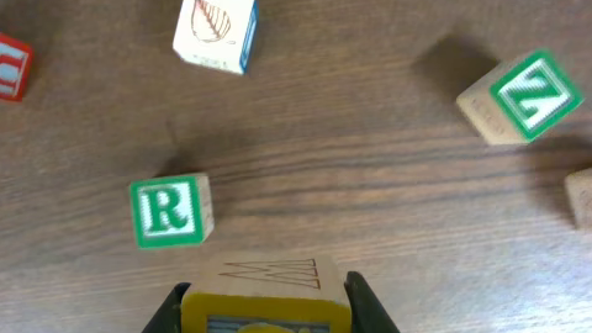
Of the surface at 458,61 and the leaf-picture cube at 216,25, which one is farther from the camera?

Farther: the surface at 458,61

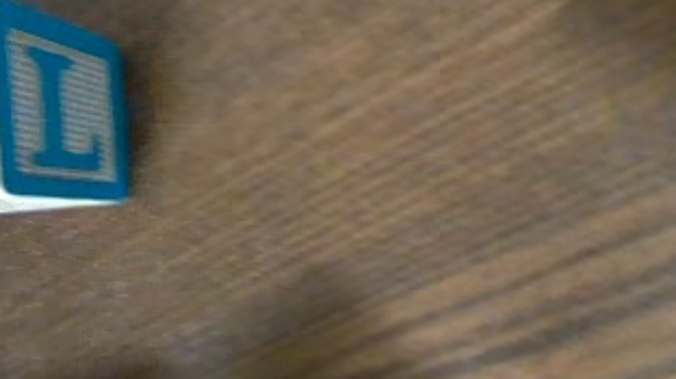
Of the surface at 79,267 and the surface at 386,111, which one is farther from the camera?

Farther: the surface at 79,267

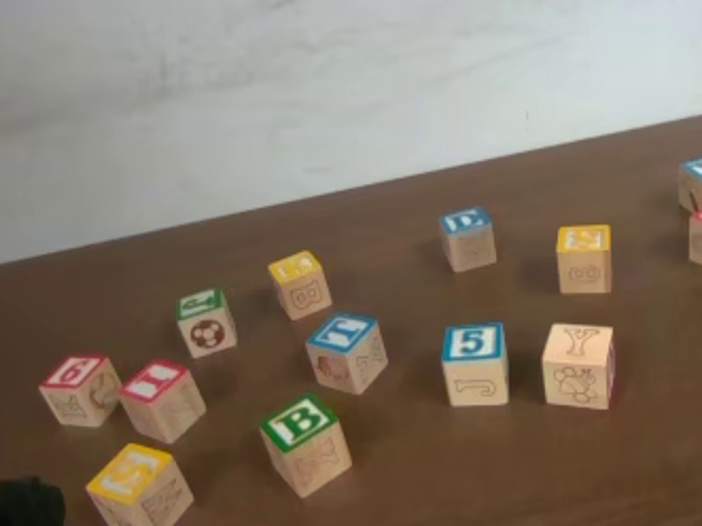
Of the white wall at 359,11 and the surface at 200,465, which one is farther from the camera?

Farther: the white wall at 359,11

